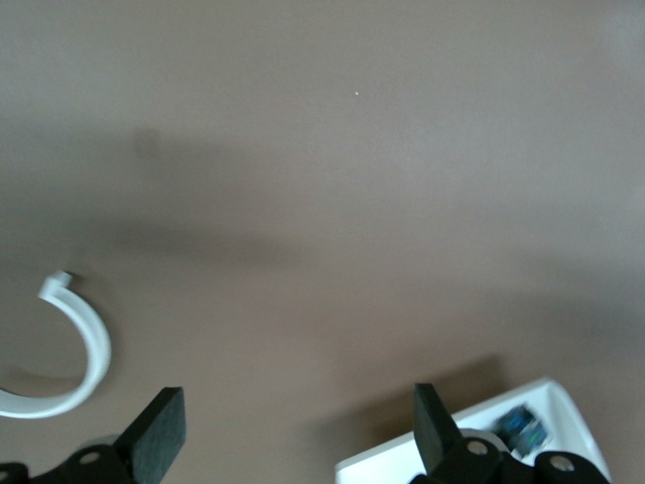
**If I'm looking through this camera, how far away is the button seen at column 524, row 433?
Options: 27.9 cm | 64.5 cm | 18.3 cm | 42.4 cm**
42.4 cm

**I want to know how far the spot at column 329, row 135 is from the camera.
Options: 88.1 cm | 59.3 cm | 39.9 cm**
39.9 cm

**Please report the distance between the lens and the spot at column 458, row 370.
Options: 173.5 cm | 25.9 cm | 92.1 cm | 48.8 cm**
48.8 cm

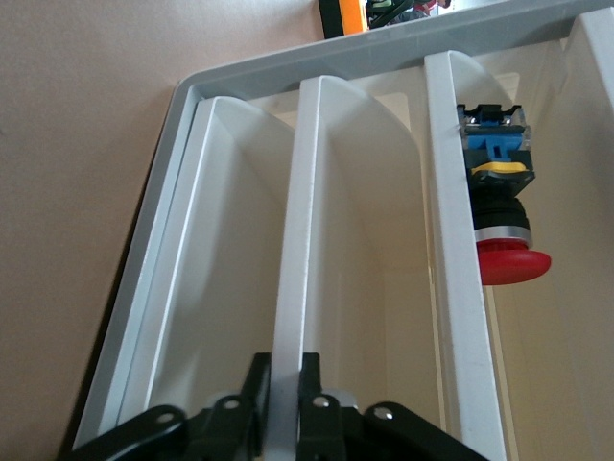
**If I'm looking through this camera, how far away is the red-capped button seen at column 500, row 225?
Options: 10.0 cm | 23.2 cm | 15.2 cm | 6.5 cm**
15.2 cm

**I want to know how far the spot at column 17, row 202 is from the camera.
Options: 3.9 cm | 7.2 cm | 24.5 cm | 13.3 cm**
13.3 cm

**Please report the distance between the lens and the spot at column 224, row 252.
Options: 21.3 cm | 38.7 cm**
21.3 cm

